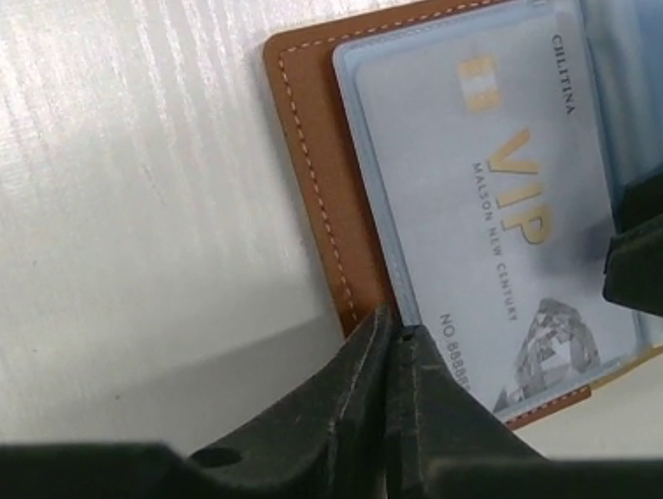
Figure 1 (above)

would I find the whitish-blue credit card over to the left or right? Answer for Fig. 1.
Right

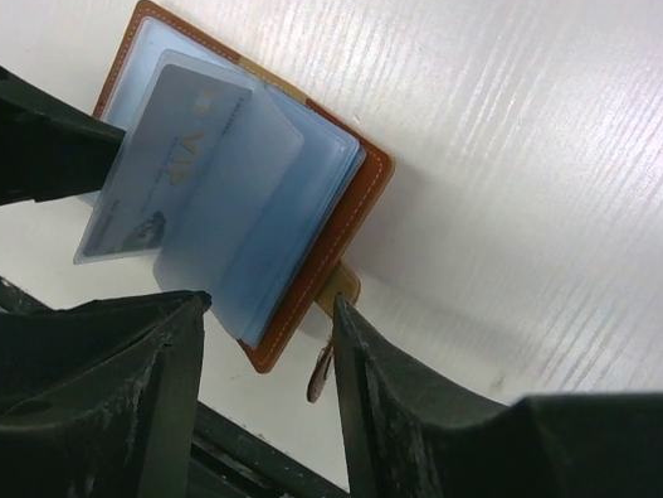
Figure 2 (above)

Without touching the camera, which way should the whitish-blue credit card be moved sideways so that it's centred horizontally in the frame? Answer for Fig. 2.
Right

